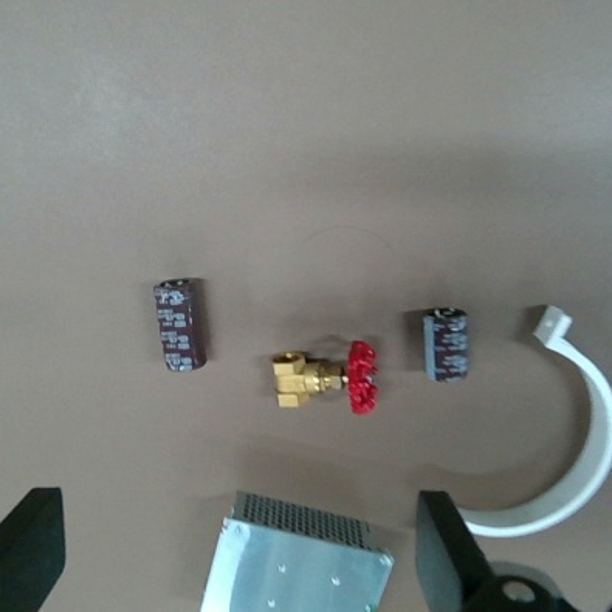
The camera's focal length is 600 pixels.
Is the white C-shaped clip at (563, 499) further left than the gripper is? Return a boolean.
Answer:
false
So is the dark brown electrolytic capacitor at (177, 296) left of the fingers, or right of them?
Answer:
left
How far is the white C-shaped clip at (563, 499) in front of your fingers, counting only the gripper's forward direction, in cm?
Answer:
about 27.7 centimeters
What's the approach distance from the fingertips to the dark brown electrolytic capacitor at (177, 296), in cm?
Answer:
about 24.9 centimeters
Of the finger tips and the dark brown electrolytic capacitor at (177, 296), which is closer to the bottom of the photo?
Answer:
the finger tips
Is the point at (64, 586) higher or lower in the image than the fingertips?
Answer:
lower
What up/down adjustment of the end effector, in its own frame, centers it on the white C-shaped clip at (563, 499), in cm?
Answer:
down: 11.6 centimeters
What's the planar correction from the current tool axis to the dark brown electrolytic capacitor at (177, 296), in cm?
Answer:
left: 5.8 centimeters, then up: 4.0 centimeters
